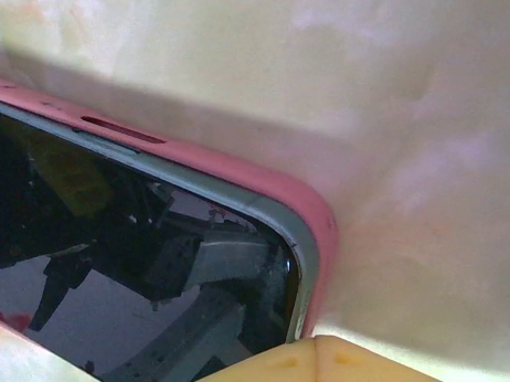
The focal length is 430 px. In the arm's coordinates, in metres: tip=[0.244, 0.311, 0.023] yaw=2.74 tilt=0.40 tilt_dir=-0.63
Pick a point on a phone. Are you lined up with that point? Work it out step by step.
Phone: at (116, 255)
Spot straight below the gripper: (332, 326)
Offset right in the image ≈ -0.049 m
Offset up in the image ≈ 0.017 m
Image right, in the arm's axes = (cos(yaw), sin(yaw)) = (cos(2.74), sin(2.74)) = (-0.920, 0.391)
Image up, in the arm's axes = (-sin(yaw), cos(yaw)) = (-0.391, -0.920)
Move = offset right × image right + offset up × image up = -0.049 × (-0.920, 0.391) + 0.017 × (-0.391, -0.920) = (0.038, -0.035) m
New position = tip + move = (0.244, 0.311) + (0.038, -0.035) = (0.282, 0.276) m
Distance to move = √(0.038² + (-0.035)²) = 0.052 m
Lined up (within 0.02 m)? 0.052 ≥ 0.02, so no
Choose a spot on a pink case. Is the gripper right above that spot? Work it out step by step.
Pink case: at (227, 171)
Spot straight below the gripper: (332, 326)
Offset right in the image ≈ -0.020 m
Offset up in the image ≈ 0.039 m
Image right, in the arm's axes = (cos(yaw), sin(yaw)) = (cos(2.74), sin(2.74)) = (-0.920, 0.391)
Image up, in the arm's axes = (-sin(yaw), cos(yaw)) = (-0.391, -0.920)
Move = offset right × image right + offset up × image up = -0.020 × (-0.920, 0.391) + 0.039 × (-0.391, -0.920) = (0.003, -0.044) m
New position = tip + move = (0.244, 0.311) + (0.003, -0.044) = (0.247, 0.267) m
Distance to move = √(0.003² + (-0.044)²) = 0.044 m
Lined up (within 0.02 m)? 0.044 ≥ 0.02, so no
